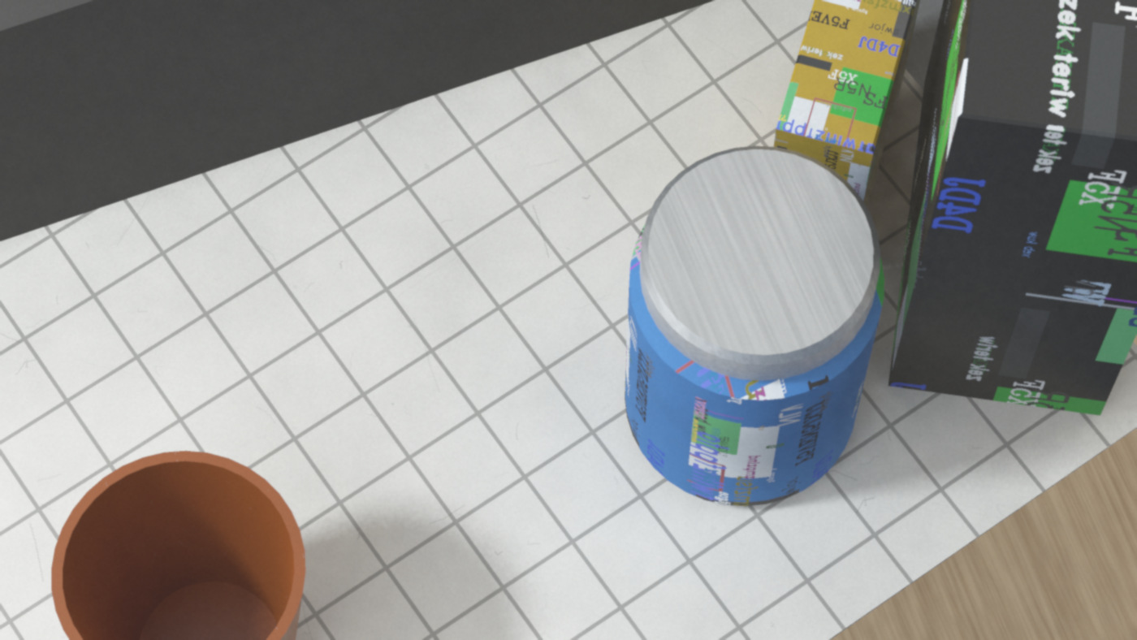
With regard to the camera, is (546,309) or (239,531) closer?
(239,531)

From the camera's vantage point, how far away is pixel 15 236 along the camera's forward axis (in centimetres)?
91.6

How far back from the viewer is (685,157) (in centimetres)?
92.6

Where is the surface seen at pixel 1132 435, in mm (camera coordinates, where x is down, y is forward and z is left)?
(64, 1670, -312)

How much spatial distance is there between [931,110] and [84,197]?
0.835 ft

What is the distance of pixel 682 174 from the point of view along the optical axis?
31.55 inches

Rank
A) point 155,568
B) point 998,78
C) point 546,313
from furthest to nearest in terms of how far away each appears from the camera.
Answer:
point 546,313 → point 155,568 → point 998,78

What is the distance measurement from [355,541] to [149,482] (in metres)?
0.085

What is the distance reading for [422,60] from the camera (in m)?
0.911

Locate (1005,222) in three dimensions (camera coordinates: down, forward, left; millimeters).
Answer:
(-25, 781, -113)

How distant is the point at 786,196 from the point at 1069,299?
0.086 meters

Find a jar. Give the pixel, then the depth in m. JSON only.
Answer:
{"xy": [750, 324], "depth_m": 0.784}

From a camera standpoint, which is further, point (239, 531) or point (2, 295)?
point (2, 295)

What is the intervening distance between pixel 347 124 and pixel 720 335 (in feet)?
0.635

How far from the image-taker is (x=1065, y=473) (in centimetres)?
88.6

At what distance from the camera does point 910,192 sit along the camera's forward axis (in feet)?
3.021

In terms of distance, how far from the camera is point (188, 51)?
0.854 metres

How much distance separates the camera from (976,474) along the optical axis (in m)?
0.886
